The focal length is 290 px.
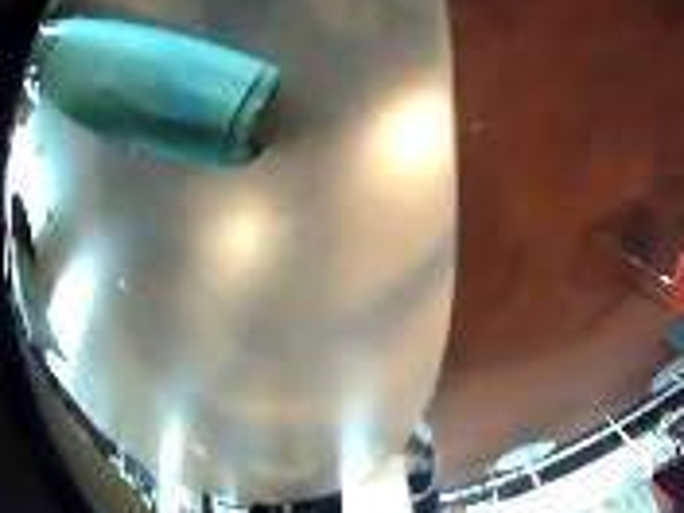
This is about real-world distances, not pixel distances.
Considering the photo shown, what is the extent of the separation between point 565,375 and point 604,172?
1.350m

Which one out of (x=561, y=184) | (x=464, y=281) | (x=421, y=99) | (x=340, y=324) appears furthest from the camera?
(x=464, y=281)

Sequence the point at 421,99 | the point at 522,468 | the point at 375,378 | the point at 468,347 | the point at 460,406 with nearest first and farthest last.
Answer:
the point at 421,99, the point at 375,378, the point at 468,347, the point at 460,406, the point at 522,468

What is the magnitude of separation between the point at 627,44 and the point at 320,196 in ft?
3.530

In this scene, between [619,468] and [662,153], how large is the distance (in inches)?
120.35

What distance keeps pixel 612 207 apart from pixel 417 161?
116.1 centimetres

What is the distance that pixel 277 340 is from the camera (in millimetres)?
177

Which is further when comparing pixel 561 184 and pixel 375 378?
pixel 561 184

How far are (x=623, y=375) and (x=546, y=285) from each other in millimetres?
1463

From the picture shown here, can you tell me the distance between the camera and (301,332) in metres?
0.171

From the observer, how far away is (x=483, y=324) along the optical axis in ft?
3.862

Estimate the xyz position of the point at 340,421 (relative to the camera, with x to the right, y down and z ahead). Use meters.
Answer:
(-0.013, 0.120, 0.222)

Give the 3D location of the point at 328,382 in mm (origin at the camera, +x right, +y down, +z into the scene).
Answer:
(-14, 78, 195)

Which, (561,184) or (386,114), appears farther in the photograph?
(561,184)

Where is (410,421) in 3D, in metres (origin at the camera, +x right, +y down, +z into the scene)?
(0.039, 0.127, 0.218)

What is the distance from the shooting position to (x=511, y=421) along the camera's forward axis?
1706 millimetres

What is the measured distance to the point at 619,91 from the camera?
1.749ft

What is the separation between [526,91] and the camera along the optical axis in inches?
25.05

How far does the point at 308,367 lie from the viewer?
7.38 inches

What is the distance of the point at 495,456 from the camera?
2.075 m

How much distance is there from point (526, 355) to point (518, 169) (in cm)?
104.3

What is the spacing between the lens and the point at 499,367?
4.426ft

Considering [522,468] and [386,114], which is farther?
[522,468]
